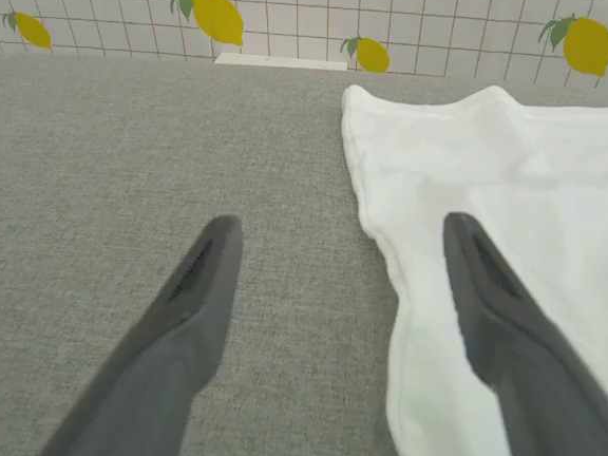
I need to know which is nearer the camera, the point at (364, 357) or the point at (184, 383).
The point at (184, 383) is closer.
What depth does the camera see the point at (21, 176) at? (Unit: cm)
That's 25.2 centimetres.
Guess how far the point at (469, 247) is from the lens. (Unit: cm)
It's 9.8 centimetres away.
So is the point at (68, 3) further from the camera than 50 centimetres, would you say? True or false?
True
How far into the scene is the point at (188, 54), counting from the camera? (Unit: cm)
Somewhere near 89.7 centimetres.
